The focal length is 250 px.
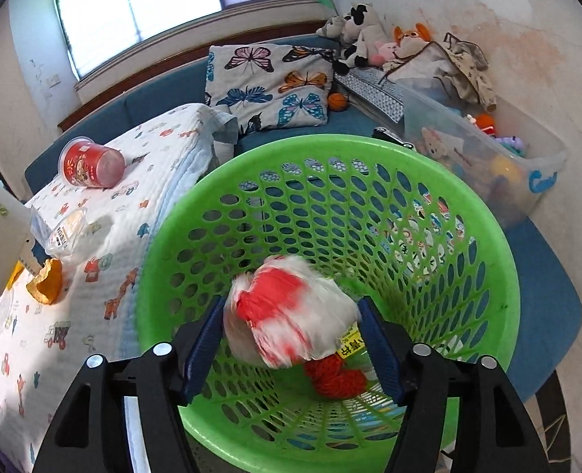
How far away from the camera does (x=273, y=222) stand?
0.923 feet

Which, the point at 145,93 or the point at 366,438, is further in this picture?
the point at 145,93

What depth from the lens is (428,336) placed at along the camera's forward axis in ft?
0.692

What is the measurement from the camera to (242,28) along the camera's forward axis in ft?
4.290

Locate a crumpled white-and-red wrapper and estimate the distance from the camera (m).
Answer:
(285, 314), 0.089 m

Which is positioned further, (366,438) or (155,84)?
(155,84)

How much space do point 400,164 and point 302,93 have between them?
35.57 inches

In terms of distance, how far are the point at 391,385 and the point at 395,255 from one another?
23.1 cm

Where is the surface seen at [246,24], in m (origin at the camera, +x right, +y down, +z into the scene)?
(-0.325, -1.538, 1.292)

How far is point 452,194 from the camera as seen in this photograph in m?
0.172

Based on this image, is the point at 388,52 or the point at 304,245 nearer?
the point at 304,245

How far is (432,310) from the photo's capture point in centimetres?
21.6

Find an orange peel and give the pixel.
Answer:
[46,280]

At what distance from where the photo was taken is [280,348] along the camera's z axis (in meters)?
0.087

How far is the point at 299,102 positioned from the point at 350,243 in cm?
82.5

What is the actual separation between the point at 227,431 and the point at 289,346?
0.069 meters

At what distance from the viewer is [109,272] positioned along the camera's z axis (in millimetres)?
177

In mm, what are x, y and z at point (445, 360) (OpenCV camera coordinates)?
(55, 44, 67)

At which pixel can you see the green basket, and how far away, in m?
[490,258], 0.134 m

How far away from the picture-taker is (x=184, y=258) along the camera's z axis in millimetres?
194
